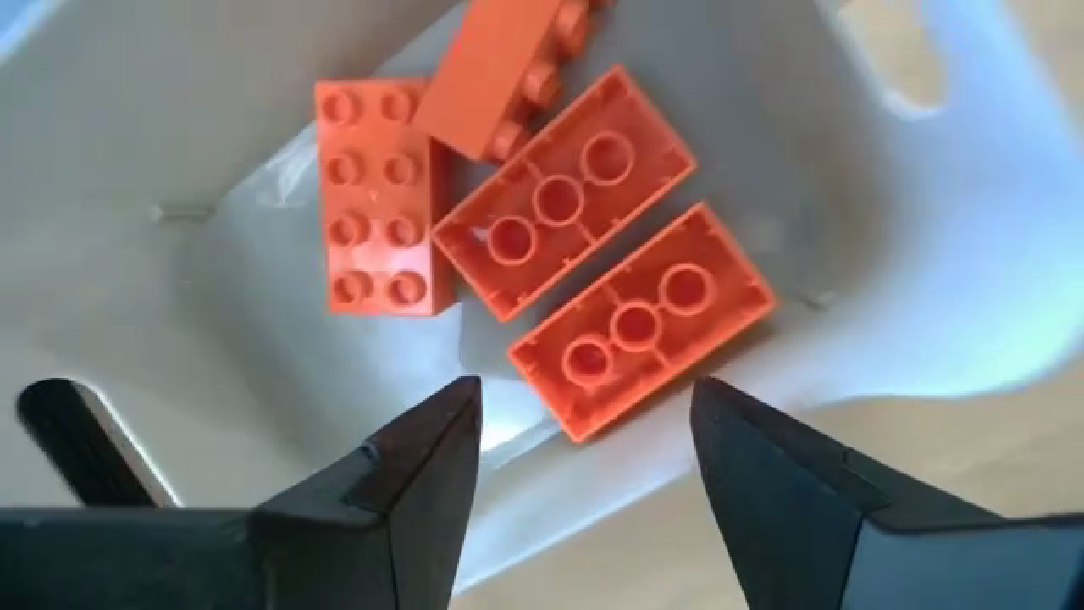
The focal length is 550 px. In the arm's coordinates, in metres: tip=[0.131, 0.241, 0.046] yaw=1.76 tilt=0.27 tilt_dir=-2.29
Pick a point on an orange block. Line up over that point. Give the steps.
Orange block: pixel (683, 295)
Spot straight below the gripper: (608, 361)
Gap right in the picture ~ 0.019 m
Gap up in the picture ~ 0.018 m
Picture right, in the arm's axes = (cos(yaw), sin(yaw)) = (cos(1.76), sin(1.76)) = (-0.188, 0.982)
Picture up, in the arm's axes = (-sin(yaw), cos(yaw)) = (-0.982, -0.188)
Move = gap right * picture right + gap up * picture up = 0.019 * (-0.188, 0.982) + 0.018 * (-0.982, -0.188) = (-0.021, 0.015) m
New position = tip + move = (0.131, 0.241) + (-0.021, 0.015) = (0.110, 0.256) m
Length of the move = sqrt((-0.021)**2 + 0.015**2) = 0.026 m
Lined up before the move (within 0.02 m)? 0.026 >= 0.02, so no
